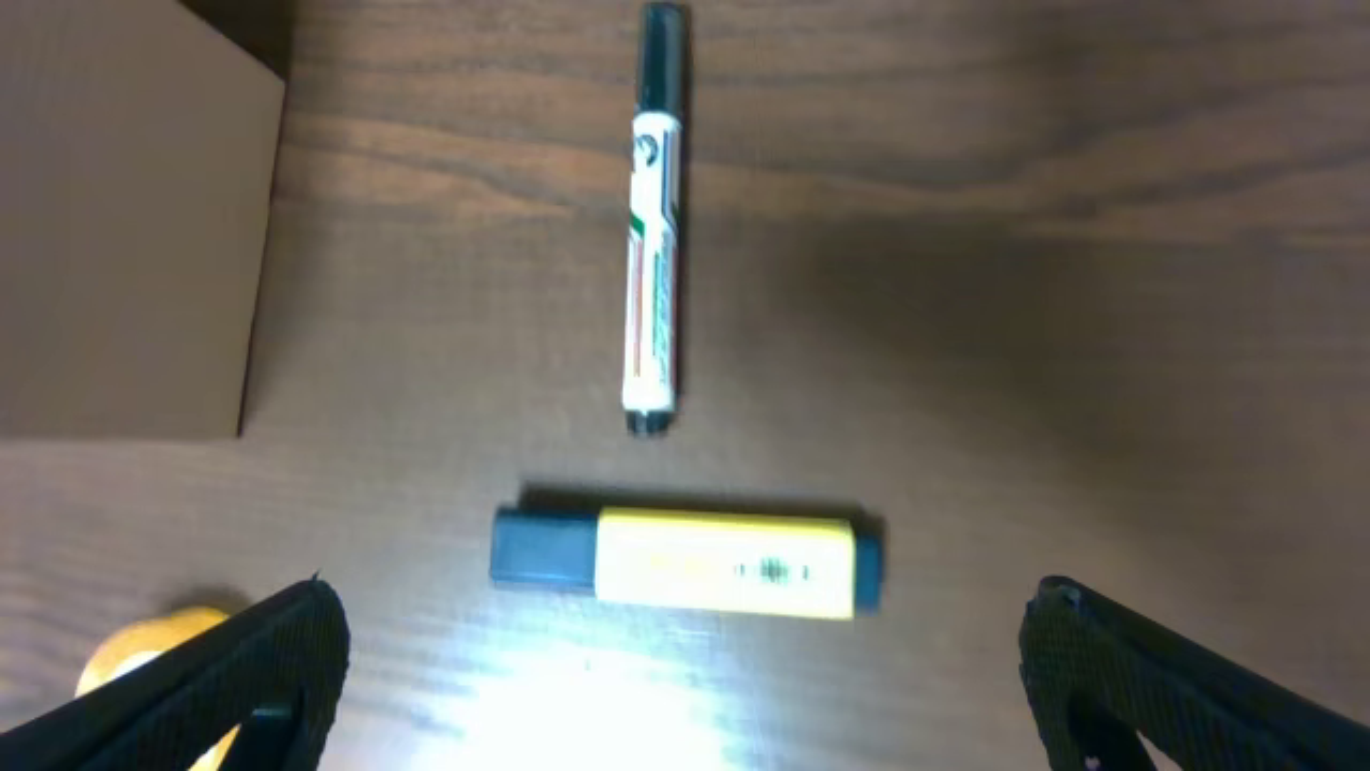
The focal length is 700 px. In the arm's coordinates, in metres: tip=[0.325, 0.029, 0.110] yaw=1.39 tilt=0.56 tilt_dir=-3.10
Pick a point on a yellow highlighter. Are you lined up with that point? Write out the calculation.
Yellow highlighter: at (750, 564)
Spot straight below the gripper: (730, 547)
Offset right in the image ≈ 0.006 m
Offset up in the image ≈ -0.005 m
Image right, in the arm's axes = (cos(yaw), sin(yaw)) = (cos(1.39), sin(1.39)) = (0.180, 0.984)
Image up, in the arm's axes = (-sin(yaw), cos(yaw)) = (-0.984, 0.180)
Move = offset right × image right + offset up × image up = 0.006 × (0.180, 0.984) + (-0.005) × (-0.984, 0.180) = (0.006, 0.005) m
New position = tip + move = (0.325, 0.029) + (0.006, 0.005) = (0.331, 0.034) m
Length of the move = √(0.006² + 0.005²) = 0.008 m
Lined up (within 0.02 m)? 0.008 < 0.02, so yes
